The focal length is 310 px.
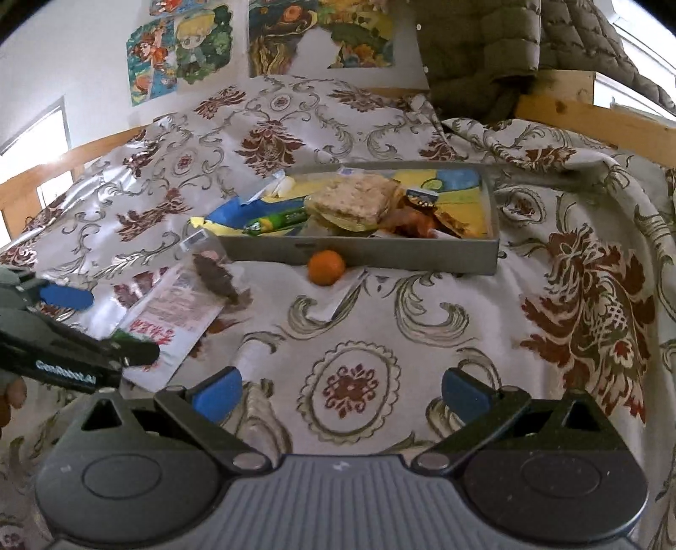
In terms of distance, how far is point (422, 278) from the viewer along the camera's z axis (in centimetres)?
26.3

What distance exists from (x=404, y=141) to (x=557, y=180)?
1.194ft

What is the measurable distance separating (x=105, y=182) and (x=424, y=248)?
0.647m

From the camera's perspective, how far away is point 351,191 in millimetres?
335

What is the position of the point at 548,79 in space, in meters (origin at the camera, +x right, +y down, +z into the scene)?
(0.410, -0.426, 0.410)

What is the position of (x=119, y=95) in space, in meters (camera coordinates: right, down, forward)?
(-0.974, -0.867, 0.899)

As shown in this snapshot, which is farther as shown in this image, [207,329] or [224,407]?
[207,329]

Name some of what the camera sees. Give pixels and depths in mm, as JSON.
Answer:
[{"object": "grey tray", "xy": [363, 254], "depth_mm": 285}, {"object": "small orange fruit", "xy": [326, 268], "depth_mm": 281}, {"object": "green stick-shaped pack", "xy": [277, 222], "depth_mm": 338}]

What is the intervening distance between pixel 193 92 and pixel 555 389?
1.354m

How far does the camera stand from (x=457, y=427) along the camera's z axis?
0.501 ft

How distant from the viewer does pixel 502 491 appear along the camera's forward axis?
0.138ft

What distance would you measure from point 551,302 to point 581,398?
183 millimetres

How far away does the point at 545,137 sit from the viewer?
37.3cm

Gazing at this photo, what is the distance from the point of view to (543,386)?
0.158 m

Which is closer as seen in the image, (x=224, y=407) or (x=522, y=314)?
(x=224, y=407)

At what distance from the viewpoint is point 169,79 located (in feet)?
2.931

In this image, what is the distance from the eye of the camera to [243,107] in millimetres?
651

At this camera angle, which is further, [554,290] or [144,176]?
[144,176]
